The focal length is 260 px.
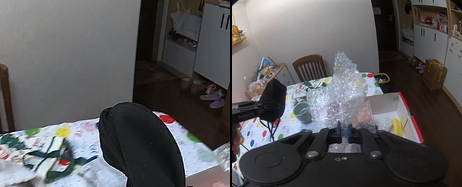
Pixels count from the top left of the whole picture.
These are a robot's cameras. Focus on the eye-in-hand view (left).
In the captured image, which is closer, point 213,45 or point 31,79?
point 31,79

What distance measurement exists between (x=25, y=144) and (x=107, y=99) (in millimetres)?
986

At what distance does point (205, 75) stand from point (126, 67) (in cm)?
145.5

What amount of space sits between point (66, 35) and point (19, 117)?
49.9 centimetres

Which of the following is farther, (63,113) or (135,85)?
(135,85)

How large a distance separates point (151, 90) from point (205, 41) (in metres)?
0.79

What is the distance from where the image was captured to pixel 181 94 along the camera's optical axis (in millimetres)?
2664

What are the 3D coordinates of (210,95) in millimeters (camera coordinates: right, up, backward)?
(1000, -2, -2574)

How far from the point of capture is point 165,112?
7.544ft

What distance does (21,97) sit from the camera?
4.257 ft

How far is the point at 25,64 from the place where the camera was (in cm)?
124.3

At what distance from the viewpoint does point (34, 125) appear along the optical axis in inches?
54.86

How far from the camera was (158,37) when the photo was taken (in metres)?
3.30

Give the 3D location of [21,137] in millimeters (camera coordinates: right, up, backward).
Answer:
(-234, -100, -596)

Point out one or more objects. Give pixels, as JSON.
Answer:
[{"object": "black mask", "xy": [145, 164]}]

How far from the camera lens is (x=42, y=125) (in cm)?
141.6

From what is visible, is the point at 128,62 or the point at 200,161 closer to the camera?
the point at 200,161

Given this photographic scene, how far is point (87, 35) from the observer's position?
1.33 meters
